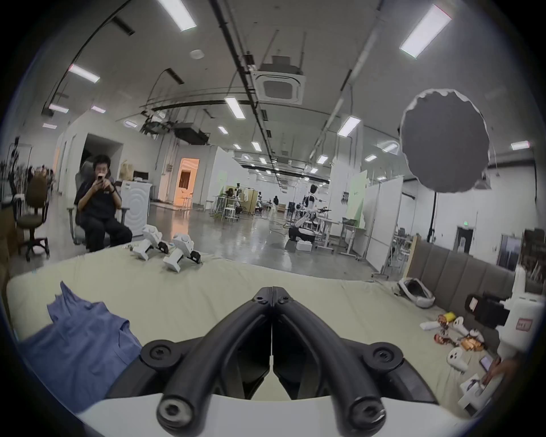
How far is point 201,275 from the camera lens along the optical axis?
68.5 centimetres

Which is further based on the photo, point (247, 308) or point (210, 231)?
point (210, 231)

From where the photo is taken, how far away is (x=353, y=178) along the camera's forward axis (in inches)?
165.81

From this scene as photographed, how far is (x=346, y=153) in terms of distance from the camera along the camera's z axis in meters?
5.670

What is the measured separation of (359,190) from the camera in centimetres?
371.5

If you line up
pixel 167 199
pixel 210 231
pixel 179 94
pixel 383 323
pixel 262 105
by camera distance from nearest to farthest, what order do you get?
pixel 383 323
pixel 210 231
pixel 179 94
pixel 262 105
pixel 167 199

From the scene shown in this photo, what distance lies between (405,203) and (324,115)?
6449mm

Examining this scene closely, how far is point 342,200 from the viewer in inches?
223.14

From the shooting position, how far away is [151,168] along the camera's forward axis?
221.56 inches

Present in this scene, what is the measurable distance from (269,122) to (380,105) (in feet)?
15.579

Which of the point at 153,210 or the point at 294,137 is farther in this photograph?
the point at 294,137

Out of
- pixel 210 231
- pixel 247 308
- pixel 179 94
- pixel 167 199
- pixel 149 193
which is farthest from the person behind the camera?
pixel 167 199

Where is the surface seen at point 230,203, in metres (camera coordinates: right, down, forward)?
(-1.701, -0.642, 6.383)

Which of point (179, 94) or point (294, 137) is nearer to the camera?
point (179, 94)

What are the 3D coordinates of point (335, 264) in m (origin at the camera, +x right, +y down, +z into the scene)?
(1.188, 0.848, 2.821)

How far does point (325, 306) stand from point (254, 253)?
2.217m

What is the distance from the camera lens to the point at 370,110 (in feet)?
13.611

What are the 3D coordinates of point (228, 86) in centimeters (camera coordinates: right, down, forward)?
(-143.1, -425.4, 391.9)

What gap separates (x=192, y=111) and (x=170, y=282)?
25.065 ft

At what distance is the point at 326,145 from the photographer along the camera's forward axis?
6.537m

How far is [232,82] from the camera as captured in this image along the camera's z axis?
11.986ft

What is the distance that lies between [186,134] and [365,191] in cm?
688.9

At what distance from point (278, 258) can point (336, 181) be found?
440.6 centimetres
